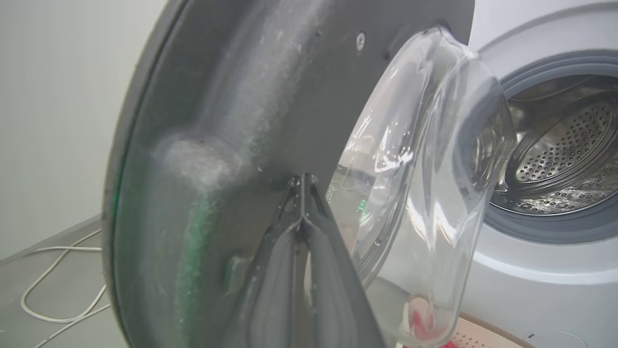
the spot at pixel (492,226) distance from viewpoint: 47.3 cm
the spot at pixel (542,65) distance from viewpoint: 34.5 cm
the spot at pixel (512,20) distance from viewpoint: 33.0 cm
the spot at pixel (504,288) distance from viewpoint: 49.2 cm
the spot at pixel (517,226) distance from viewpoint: 45.2 cm
